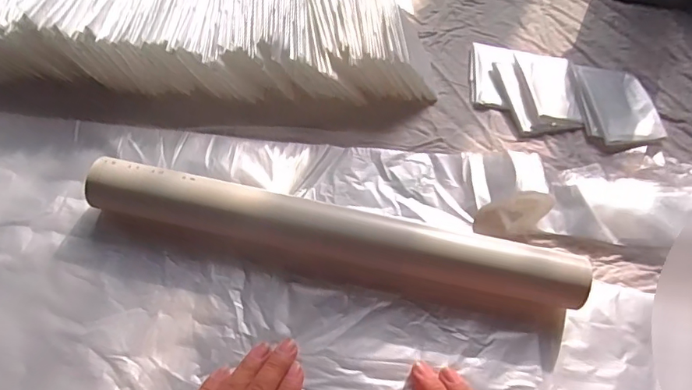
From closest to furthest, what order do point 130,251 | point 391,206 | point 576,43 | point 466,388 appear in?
point 466,388 < point 130,251 < point 391,206 < point 576,43

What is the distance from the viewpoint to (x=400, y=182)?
1.345 feet

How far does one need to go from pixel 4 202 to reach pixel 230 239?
0.18m

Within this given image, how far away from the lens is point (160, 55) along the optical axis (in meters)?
0.41

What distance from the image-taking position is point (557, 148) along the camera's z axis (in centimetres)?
44.8

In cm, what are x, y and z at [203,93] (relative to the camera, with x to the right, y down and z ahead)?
(-13.2, -9.4, 45.5)

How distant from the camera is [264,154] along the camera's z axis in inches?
16.31

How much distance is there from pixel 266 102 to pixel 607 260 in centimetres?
32.3

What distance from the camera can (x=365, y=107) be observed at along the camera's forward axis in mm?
468

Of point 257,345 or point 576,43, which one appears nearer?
point 257,345

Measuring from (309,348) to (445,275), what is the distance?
11.0 cm

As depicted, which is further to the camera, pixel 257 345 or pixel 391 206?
pixel 391 206

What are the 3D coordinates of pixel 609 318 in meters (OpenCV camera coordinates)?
(0.194, 0.091, 0.361)

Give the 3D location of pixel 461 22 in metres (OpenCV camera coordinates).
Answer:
(0.125, -0.186, 0.528)

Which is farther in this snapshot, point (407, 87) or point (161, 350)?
point (407, 87)

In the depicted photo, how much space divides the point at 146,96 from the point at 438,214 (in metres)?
0.28

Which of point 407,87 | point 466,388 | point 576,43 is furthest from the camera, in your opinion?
point 576,43

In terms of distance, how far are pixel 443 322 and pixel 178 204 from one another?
0.21 m

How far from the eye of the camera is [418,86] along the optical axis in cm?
44.8

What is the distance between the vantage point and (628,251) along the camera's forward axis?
0.40 m

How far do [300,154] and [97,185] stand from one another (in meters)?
0.16

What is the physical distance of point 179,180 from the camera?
1.167 ft

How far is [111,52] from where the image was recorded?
405 millimetres
